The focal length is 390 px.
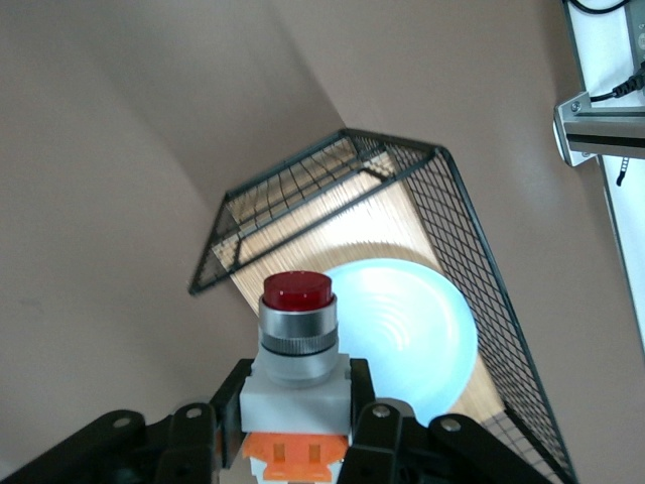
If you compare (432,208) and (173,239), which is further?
(173,239)

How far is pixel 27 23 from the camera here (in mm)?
361

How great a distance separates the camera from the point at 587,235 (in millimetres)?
526

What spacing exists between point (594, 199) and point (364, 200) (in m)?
0.453

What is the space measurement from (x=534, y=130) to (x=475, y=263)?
0.308 m

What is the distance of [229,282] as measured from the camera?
47.0 centimetres

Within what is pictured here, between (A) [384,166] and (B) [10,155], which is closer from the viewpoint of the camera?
(A) [384,166]

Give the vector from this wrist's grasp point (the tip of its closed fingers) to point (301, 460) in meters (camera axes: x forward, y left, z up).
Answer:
(-0.027, -0.002, -0.013)

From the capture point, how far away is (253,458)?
0.139m

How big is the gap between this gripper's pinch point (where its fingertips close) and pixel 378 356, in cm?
19.0

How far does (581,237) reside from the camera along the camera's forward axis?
526mm

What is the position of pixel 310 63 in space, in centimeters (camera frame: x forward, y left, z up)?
(40.8, 1.5, 19.2)

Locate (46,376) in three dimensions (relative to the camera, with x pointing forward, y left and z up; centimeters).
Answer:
(47.3, 34.0, -15.9)

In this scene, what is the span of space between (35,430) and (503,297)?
57.8 cm

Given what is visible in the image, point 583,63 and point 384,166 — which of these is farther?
point 583,63

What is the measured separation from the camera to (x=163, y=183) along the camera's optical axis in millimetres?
423

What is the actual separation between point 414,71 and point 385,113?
0.054 metres

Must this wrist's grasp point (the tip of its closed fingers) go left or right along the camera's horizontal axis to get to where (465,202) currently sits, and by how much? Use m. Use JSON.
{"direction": "right", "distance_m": 0.087}

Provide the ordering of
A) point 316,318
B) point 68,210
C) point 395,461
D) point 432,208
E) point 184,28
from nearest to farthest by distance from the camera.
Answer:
point 395,461
point 316,318
point 432,208
point 184,28
point 68,210

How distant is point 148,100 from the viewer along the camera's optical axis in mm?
396

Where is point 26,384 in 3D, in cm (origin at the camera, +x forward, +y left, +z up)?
(47.2, 36.4, -16.9)

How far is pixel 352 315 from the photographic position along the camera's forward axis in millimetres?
325

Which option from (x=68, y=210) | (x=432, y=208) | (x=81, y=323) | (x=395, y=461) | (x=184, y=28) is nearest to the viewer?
(x=395, y=461)

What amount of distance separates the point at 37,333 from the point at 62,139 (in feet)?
0.753

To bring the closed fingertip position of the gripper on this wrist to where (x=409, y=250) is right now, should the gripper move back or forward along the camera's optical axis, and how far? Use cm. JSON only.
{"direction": "forward", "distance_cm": 15.3}

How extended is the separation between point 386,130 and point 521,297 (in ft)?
1.001

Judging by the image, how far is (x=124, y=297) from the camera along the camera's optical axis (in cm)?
45.6
